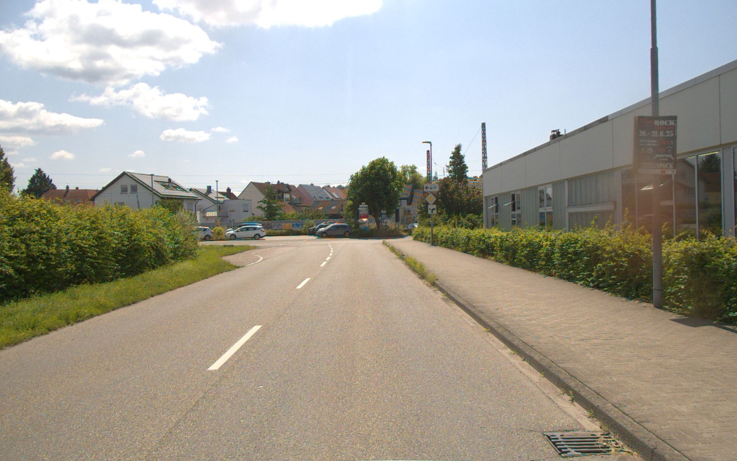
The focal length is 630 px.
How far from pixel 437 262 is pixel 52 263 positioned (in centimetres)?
1339

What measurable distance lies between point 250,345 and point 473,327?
11.4ft

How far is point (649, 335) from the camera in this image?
7.59 m

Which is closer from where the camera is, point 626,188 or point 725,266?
point 725,266

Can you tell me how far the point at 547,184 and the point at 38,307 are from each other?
63.3ft

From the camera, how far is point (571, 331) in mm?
8322

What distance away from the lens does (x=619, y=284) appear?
12.0 meters

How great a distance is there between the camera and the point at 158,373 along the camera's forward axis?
22.6 feet

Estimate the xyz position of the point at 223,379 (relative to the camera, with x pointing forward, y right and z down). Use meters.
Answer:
(6.62, -1.51, 1.48)

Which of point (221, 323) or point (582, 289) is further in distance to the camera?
point (582, 289)

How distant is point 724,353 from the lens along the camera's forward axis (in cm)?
656

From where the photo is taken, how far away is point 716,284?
28.7 feet

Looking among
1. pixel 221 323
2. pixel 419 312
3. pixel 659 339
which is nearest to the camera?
pixel 659 339

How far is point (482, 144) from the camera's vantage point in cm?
7961

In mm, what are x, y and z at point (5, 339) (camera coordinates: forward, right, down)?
(9332, -5310, 1515)

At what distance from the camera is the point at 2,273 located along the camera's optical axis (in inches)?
506

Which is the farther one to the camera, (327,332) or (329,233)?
(329,233)

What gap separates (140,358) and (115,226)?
12499 mm

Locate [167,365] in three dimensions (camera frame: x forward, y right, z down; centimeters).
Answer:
(735, -233, 149)

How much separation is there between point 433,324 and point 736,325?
4.19m

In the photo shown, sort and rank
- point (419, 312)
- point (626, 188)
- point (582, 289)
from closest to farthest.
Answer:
point (419, 312)
point (582, 289)
point (626, 188)

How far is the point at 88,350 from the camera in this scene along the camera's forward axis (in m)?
8.72

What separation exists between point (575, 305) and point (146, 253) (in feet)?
53.8
